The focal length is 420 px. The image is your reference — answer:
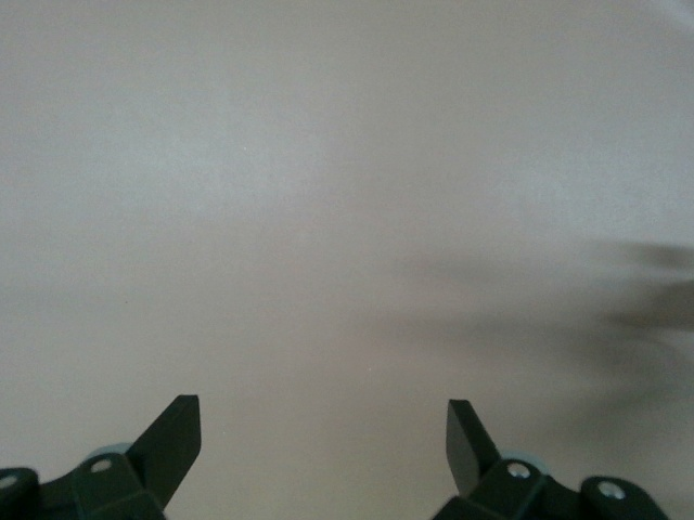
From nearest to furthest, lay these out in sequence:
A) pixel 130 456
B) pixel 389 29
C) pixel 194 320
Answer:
pixel 130 456 → pixel 389 29 → pixel 194 320

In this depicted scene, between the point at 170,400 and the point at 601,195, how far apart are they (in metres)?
0.663

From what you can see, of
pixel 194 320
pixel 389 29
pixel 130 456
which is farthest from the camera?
pixel 194 320

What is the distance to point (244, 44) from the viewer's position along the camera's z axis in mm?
540

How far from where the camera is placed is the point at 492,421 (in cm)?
60.1

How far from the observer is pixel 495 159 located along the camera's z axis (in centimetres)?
55.7

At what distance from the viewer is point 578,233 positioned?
0.568m

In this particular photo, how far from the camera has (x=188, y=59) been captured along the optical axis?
543 mm

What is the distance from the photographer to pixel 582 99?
0.546m

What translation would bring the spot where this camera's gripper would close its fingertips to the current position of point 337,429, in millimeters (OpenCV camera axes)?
(-8, 176, 440)

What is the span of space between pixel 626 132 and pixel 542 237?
0.571ft

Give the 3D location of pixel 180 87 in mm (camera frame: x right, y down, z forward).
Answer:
(-223, -233, 547)

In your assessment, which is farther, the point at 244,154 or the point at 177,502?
the point at 177,502

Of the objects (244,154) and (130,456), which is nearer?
(130,456)

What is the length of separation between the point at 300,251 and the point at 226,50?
10.99 inches

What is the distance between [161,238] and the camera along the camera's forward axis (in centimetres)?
57.1

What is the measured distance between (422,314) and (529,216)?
197 millimetres

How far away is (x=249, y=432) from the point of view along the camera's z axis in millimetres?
606

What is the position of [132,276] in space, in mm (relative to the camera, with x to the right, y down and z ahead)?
(-301, 17, 578)

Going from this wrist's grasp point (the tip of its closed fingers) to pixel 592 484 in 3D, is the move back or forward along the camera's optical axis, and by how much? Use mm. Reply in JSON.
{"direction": "back", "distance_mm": 65}

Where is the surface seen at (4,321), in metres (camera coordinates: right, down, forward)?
(-0.486, 0.080, 0.586)

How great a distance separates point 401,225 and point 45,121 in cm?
49.4

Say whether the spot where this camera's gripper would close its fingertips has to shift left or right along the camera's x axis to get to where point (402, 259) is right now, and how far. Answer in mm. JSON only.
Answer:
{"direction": "right", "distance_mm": 82}

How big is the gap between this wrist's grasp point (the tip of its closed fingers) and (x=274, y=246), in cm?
42.7

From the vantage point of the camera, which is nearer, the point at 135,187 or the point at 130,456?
the point at 130,456

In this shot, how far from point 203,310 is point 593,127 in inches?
22.89

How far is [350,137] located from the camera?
1.818 ft
